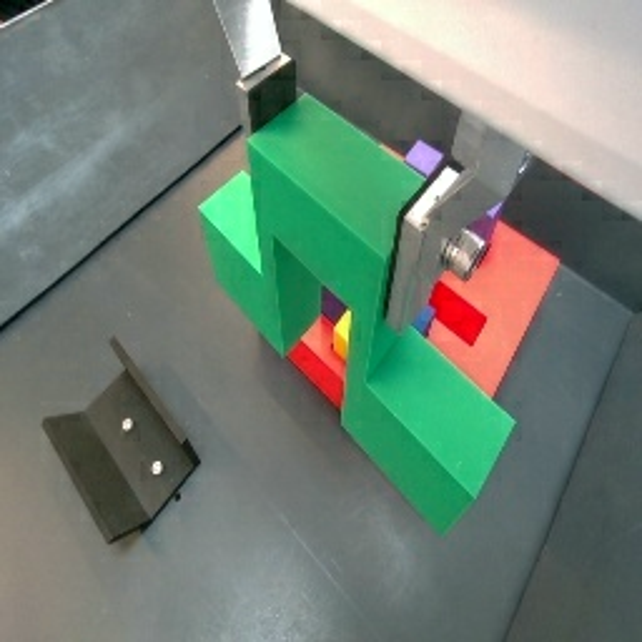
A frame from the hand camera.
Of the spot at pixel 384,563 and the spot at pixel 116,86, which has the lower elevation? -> the spot at pixel 384,563
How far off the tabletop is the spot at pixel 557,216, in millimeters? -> 42 mm
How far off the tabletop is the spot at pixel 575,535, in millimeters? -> 24 mm
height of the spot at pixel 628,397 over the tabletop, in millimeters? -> 25 mm
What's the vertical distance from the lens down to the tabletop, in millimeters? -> 372 mm
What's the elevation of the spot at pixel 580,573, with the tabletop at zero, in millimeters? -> 34 mm
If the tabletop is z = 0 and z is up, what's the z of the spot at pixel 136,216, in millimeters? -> 0 mm
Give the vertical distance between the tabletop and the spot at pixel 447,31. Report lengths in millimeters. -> 337 mm
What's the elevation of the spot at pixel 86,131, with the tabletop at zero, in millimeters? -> 71 mm
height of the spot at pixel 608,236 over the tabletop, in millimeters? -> 51 mm
